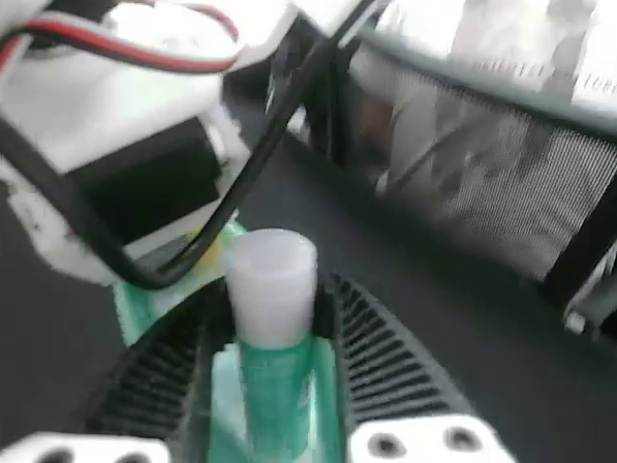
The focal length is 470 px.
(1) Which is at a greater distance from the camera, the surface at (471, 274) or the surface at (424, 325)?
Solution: The surface at (471, 274)
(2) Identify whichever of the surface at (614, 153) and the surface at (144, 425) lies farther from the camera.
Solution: The surface at (614, 153)
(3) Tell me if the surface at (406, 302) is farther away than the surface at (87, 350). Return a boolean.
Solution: True
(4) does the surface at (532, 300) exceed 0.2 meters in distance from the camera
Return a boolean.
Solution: True
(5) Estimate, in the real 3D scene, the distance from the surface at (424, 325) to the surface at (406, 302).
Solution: 0.026 meters
